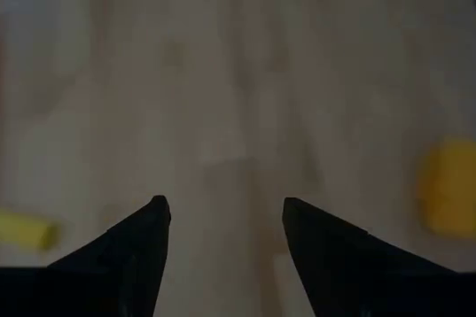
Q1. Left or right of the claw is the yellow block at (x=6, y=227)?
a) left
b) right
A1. a) left

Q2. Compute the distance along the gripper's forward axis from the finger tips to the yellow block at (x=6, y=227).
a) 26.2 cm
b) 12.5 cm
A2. b) 12.5 cm

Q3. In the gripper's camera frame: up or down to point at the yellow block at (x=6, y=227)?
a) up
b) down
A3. b) down

